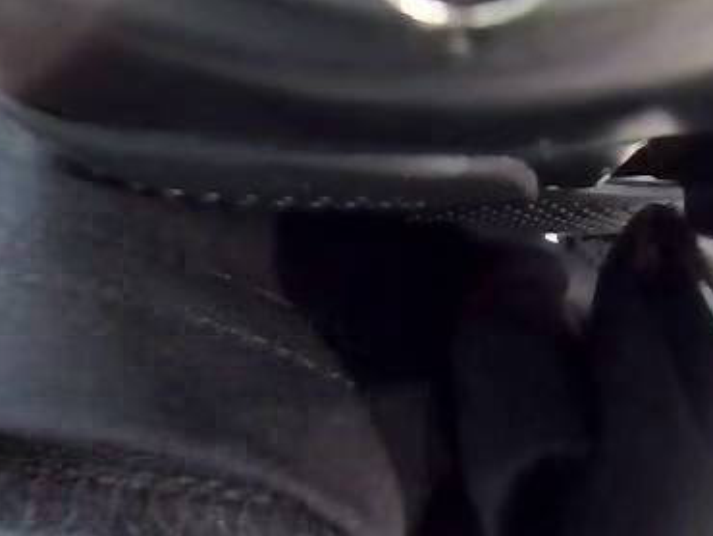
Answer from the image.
Q1. In this photo, does the spot at <124, 502> lie less than 10cm from the point the shot was taken from? (yes/no)
A1. Yes

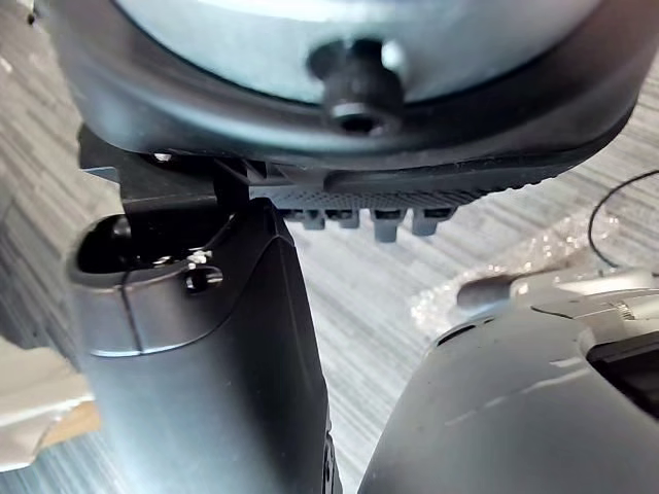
Q2. In this photo, does the spot at <202, 382> lie less than 3cm from the point the shot was taken from? (yes/no)
A2. No

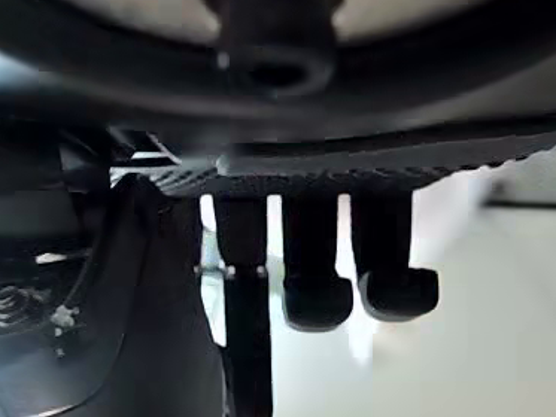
Q3. In this photo, does the spot at <383, 307> lie less than 20cm from the point the shot was taken from? (yes/no)
A3. Yes

